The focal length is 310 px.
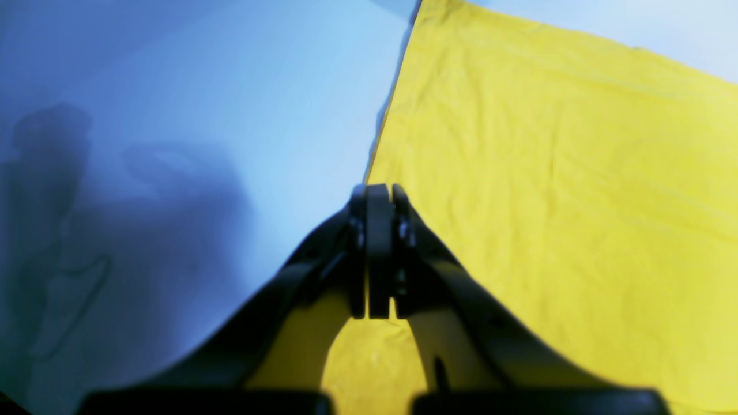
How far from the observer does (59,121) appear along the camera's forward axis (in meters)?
0.290

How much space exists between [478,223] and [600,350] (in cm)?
11.5

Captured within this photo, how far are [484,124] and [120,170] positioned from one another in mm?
316

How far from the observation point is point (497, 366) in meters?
0.052

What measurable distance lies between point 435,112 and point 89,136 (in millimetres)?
314

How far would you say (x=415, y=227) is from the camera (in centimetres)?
9.5

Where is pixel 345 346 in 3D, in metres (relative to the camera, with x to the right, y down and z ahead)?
(-0.020, 0.092, 0.212)

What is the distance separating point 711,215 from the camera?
23.2 centimetres

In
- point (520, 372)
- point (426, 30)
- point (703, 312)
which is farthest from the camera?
point (426, 30)

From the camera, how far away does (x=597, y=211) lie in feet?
0.778

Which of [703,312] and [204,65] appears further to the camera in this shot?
[204,65]

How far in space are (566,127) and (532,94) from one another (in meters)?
0.041

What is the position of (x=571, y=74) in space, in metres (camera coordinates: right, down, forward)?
(0.173, -0.121, 0.275)

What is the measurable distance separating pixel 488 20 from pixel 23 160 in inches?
17.73

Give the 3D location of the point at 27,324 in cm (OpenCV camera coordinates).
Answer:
(-26.8, 8.8, 23.5)

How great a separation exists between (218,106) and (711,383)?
1.402ft

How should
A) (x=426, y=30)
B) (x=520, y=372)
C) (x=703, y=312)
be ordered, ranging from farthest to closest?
1. (x=426, y=30)
2. (x=703, y=312)
3. (x=520, y=372)

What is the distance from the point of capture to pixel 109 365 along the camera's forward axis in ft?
0.728

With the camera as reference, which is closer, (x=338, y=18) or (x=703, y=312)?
(x=703, y=312)

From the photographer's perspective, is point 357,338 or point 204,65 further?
point 204,65

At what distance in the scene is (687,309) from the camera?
0.214m

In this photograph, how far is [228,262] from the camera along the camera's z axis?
0.240 m

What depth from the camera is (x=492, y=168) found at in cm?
25.1
